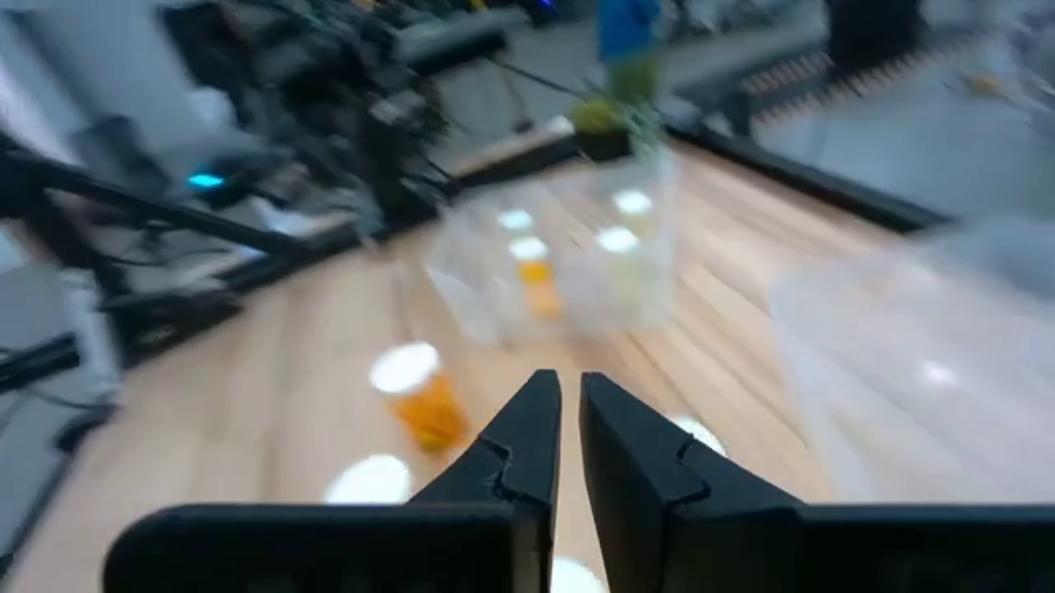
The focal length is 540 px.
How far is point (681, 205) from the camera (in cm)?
54.6
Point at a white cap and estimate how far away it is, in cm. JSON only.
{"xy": [404, 368], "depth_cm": 34.3}
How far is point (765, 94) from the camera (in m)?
3.025
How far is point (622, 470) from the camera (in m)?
0.078
